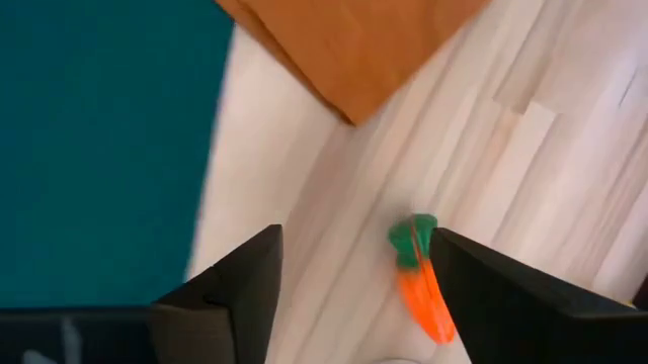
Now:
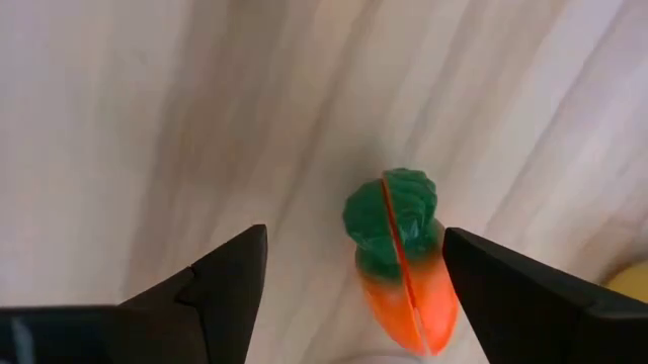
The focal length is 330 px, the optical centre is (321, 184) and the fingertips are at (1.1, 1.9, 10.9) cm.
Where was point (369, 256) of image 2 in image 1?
[403, 256]
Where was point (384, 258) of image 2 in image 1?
[410, 254]
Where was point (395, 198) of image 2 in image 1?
[416, 225]
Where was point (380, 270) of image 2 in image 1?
[408, 263]
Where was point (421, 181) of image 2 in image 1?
[432, 219]
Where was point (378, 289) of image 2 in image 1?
[407, 276]
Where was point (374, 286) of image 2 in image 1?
[405, 275]
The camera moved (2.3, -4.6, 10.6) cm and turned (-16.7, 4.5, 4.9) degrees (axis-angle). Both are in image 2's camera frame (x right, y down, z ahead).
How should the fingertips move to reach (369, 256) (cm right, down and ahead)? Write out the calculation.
Match in image 1: (403, 256)
Lens distortion: small
Corrected for the turn = (403, 256) rotated by (16.7, -4.5, -4.9) degrees = (376, 152)
Disparity in y = 152 - 256 = -104 px
Pixels from centre = 152 - 184 = -32 px
Depth = (focal length * move down - pixels from centre * move ahead) / disparity = (330 * (-4.6) - (-32) * 10.6) / (-104) = (-1518 - (-339.2)) / (-104) = -1178.8 / (-104) = 11.3 cm
Right of the camera = (x - centre x) * depth / focal length = (369 - 321) * 11.3 / 330 = 1.6 cm
Down from the camera = (y - centre y) * depth / focal length = (256 - 184) * 11.3 / 330 = 2.5 cm
Offset = (right, down, depth) - fingertips = (1.6, 2.5, 11.3) - (1.1, 1.9, 10.9) = (0.5, 0.6, 0.4) cm
Between the fingers? yes
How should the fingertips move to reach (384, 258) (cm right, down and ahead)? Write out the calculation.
Match in image 1: (410, 254)
Lens distortion: small
Corrected for the turn = (410, 254) rotated by (16.7, -4.5, -4.9) degrees = (383, 150)
Disparity in y = 150 - 258 = -108 px
Pixels from centre = 150 - 184 = -34 px
Depth = (focal length * move down - pixels from centre * move ahead) / disparity = (330 * (-4.6) - (-34) * 10.6) / (-108) = (-1518 - (-360.4)) / (-108) = -1157.6 / (-108) = 10.7 cm
Right of the camera = (x - centre x) * depth / focal length = (384 - 321) * 10.7 / 330 = 2.0 cm
Down from the camera = (y - centre y) * depth / focal length = (258 - 184) * 10.7 / 330 = 2.4 cm
Offset = (right, down, depth) - fingertips = (2.0, 2.4, 10.7) - (1.1, 1.9, 10.9) = (0.9, 0.5, -0.2) cm
Between the fingers? yes
